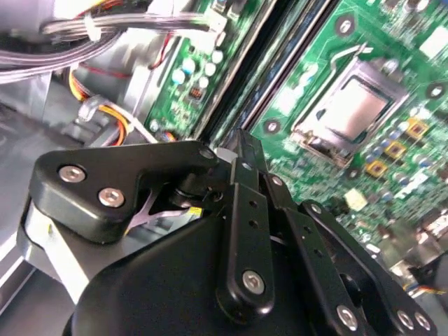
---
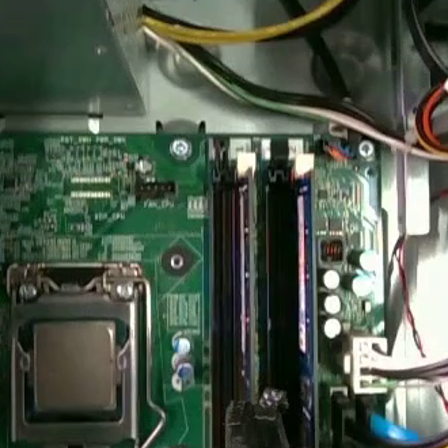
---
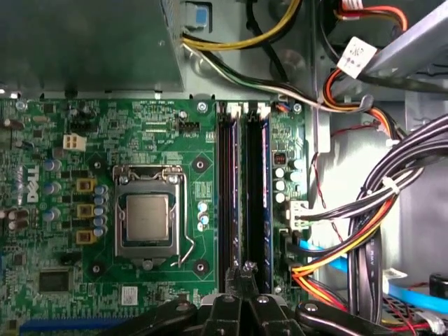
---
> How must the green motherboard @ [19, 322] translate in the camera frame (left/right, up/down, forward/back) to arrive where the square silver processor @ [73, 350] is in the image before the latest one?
2.0 cm right; 1.0 cm down; 0.0 cm forward
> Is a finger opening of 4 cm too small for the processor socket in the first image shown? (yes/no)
yes
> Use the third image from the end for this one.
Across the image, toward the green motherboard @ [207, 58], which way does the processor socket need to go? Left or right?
left
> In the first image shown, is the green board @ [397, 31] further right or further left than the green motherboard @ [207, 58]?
right
